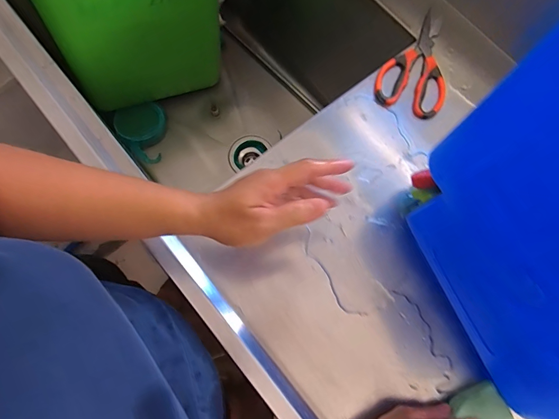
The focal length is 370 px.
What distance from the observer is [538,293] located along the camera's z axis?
0.945ft

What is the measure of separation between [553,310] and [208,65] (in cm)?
81.2

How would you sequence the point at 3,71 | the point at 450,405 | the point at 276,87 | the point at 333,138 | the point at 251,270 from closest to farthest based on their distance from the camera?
1. the point at 450,405
2. the point at 333,138
3. the point at 251,270
4. the point at 3,71
5. the point at 276,87

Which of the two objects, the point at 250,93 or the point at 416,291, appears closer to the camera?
the point at 416,291

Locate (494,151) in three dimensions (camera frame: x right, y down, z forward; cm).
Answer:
(16.7, -4.5, 28.7)

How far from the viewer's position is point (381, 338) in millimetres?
456

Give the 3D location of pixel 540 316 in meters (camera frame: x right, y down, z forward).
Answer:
(0.210, 0.086, 0.295)

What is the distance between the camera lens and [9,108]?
3.050ft

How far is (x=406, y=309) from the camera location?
46.7 centimetres

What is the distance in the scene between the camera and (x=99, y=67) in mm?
767

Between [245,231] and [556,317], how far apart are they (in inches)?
10.04

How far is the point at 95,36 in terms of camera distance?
0.693m

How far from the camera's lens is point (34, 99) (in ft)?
1.689

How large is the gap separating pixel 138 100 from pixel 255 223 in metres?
0.693

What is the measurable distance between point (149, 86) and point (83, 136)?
0.387 metres

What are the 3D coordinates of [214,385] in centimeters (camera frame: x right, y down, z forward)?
(-7.1, 19.2, 39.8)

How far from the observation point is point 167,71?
819mm

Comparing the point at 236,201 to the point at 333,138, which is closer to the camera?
the point at 236,201

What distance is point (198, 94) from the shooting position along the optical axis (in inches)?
37.30

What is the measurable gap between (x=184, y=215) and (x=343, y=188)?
16.4 cm

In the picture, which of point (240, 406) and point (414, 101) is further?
point (240, 406)

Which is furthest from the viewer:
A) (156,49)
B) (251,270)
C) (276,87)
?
(276,87)

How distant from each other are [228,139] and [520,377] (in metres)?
0.789
